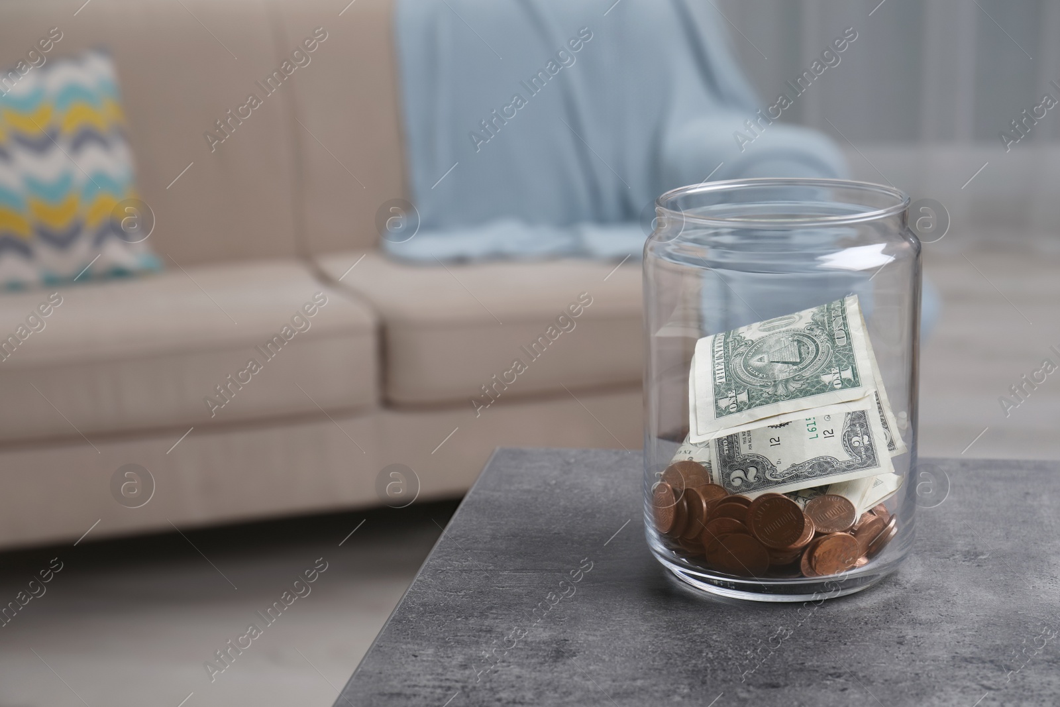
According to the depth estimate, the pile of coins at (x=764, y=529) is 22 in from the camera.
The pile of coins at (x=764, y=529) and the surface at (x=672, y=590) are 2 in apart.
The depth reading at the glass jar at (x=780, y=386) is 22 in.
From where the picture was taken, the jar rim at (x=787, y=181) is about 24 in away.
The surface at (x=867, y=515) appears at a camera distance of 22 in.
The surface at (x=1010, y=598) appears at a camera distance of 22 in.
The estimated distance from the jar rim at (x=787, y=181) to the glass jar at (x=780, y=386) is 4 in.
